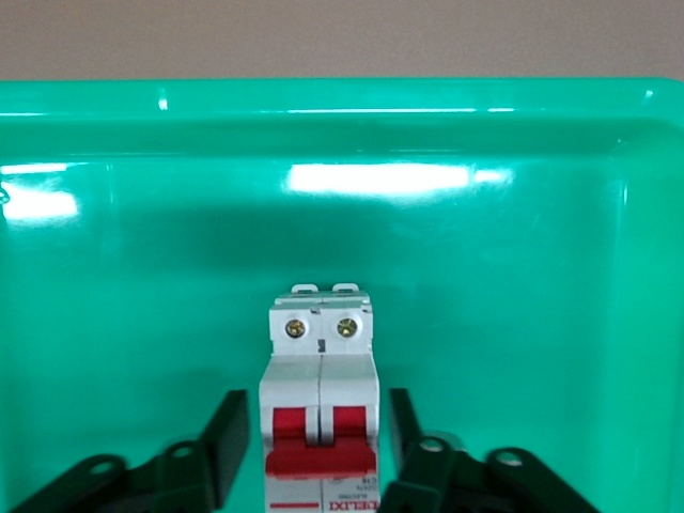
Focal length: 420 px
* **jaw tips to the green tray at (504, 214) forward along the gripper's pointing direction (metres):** 0.021
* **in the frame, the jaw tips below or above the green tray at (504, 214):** below
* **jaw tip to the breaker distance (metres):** 0.040
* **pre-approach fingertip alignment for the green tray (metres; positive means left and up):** -0.080, 0.077
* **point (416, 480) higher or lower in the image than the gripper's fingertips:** lower
